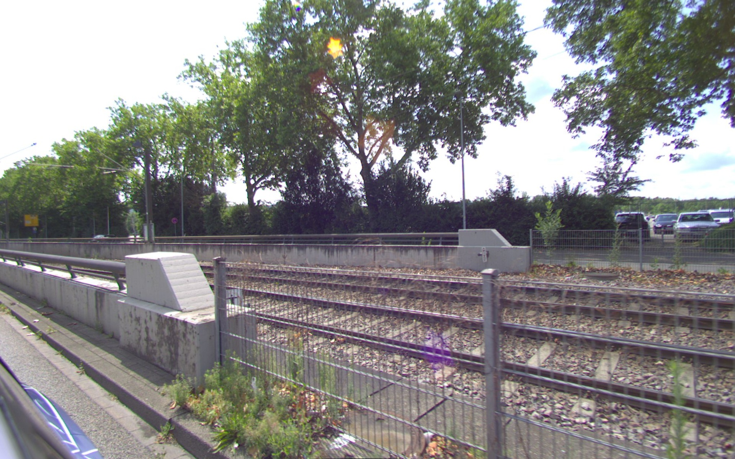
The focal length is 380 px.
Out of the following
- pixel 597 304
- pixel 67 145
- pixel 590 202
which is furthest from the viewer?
pixel 67 145

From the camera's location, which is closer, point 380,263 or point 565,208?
point 380,263

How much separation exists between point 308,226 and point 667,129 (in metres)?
23.4

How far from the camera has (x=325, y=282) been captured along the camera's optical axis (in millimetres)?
11866

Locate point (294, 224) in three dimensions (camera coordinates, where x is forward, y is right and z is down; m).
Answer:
(31.50, -5.51, -0.30)

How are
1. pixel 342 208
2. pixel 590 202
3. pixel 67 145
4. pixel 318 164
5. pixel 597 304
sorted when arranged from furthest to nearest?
pixel 67 145 > pixel 318 164 > pixel 342 208 > pixel 590 202 > pixel 597 304

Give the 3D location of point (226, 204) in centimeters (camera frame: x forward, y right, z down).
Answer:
(4049, -1430, -248)

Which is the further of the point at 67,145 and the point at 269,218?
the point at 67,145

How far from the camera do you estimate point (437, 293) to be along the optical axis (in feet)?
30.1

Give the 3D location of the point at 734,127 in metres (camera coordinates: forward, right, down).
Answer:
(21.71, 21.18, -5.58)

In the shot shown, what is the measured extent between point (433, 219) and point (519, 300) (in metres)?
15.4

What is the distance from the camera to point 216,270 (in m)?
17.9

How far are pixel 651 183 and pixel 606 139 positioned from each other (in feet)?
13.3

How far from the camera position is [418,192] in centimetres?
2479

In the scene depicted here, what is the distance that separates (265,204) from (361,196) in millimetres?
15128

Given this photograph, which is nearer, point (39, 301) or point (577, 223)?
point (39, 301)

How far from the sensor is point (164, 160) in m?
43.8

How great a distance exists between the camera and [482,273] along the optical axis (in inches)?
439

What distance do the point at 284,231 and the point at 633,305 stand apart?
28.2 m

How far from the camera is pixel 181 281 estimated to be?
13.8 m

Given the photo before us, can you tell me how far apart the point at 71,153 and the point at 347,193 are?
171 feet

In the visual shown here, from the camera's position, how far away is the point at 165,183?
47250mm

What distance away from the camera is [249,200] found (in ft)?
120
